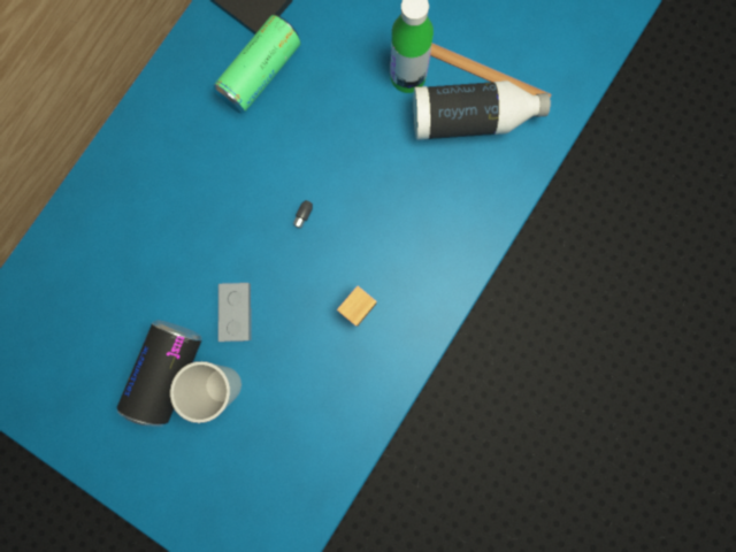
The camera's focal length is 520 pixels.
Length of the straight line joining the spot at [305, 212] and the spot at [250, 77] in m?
~0.195 metres
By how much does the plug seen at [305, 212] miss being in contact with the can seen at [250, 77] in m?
~0.150 metres
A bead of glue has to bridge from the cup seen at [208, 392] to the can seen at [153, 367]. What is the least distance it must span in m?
~0.012 metres
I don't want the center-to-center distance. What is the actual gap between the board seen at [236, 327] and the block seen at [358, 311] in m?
~0.122 metres
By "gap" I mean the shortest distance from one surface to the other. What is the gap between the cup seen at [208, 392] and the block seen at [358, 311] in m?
~0.154 metres
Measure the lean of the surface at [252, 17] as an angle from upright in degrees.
~90 deg
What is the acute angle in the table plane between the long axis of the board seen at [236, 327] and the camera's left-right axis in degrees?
~88 deg
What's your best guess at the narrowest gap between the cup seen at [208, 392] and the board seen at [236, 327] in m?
~0.032 metres
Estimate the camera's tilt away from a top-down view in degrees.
~7 deg
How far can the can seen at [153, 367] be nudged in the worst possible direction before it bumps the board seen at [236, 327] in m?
~0.020 metres
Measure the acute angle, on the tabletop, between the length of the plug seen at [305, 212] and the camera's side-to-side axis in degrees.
~65 deg
